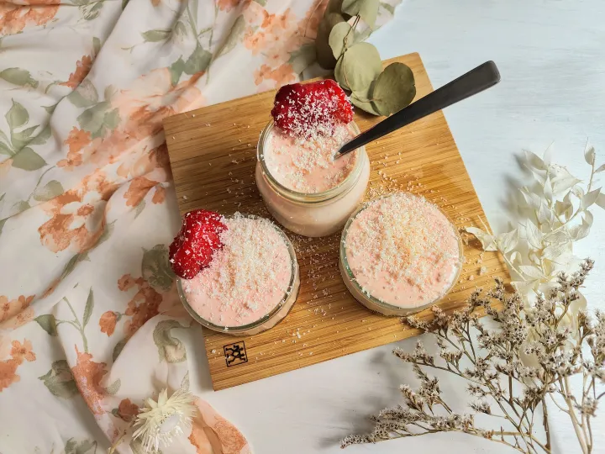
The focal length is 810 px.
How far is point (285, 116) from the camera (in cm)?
50.4
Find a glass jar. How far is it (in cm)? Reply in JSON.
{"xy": [265, 318], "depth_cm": 51.1}
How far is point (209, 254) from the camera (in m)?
0.509
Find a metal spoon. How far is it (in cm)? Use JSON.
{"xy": [428, 104], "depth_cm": 45.4}
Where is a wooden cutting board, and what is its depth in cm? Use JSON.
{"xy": [323, 288], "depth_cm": 54.6}
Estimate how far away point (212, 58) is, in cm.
61.2
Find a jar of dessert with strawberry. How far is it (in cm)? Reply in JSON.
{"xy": [311, 159], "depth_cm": 50.9}
